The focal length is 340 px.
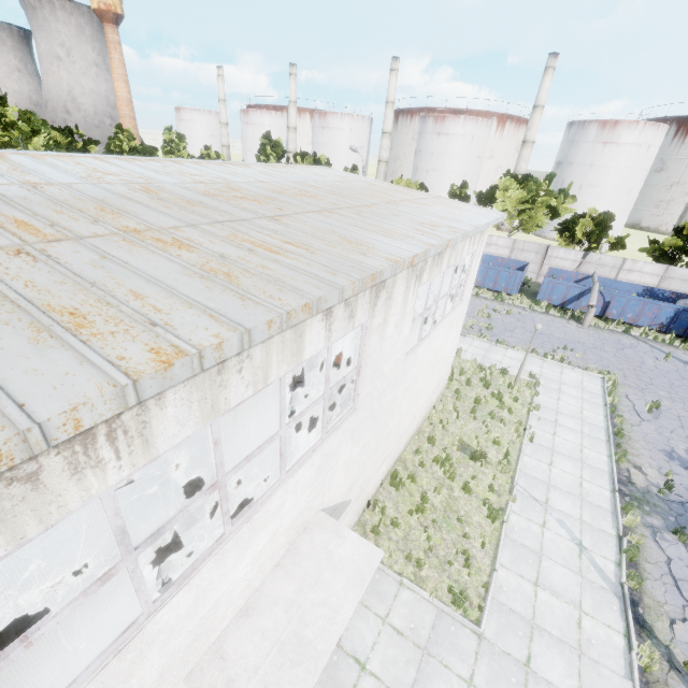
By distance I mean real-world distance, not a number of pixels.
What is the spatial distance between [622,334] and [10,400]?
103ft

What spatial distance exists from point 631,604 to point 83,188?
15.4m

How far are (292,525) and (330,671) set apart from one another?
12.5 ft

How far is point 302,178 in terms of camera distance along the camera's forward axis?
11406 mm

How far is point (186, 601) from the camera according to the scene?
4.19 meters

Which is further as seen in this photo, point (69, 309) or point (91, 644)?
point (91, 644)

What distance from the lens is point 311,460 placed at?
5988mm

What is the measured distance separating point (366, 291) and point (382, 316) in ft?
3.56

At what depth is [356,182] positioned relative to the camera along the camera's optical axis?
13203mm

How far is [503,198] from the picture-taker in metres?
35.5

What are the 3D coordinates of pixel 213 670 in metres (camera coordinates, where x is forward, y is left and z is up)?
(4.82, 1.83, -4.57)

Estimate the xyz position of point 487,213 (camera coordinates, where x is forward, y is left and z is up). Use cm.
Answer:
(1213, -506, 461)

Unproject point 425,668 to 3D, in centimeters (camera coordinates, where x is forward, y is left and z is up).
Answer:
(742, -175, -699)

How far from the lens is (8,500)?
220 centimetres

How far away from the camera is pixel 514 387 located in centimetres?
1741

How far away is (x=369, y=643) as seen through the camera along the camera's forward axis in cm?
771

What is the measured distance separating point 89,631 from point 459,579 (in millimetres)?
8676

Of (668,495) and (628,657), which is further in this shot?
(668,495)

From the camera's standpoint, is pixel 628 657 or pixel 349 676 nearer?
pixel 349 676

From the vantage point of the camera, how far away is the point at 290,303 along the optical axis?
3535mm

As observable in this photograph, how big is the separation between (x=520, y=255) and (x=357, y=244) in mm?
34489

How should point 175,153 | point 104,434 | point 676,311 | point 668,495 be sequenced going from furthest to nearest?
point 175,153
point 676,311
point 668,495
point 104,434

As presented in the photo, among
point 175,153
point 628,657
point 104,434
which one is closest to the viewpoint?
point 104,434
